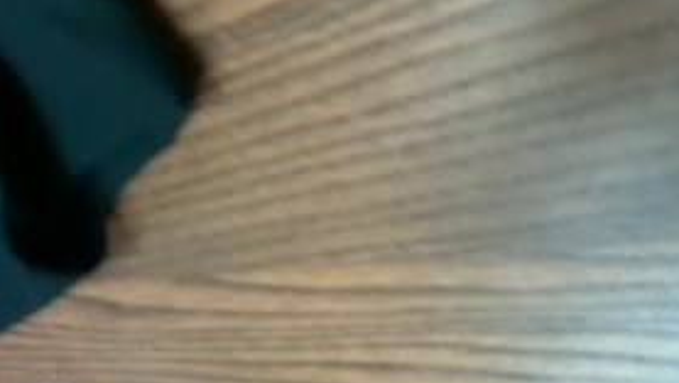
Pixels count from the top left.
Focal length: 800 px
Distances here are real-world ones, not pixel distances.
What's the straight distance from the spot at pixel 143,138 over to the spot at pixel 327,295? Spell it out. eight centimetres
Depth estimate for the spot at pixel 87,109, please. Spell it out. twenty-nine centimetres
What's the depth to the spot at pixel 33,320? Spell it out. thirty-seven centimetres
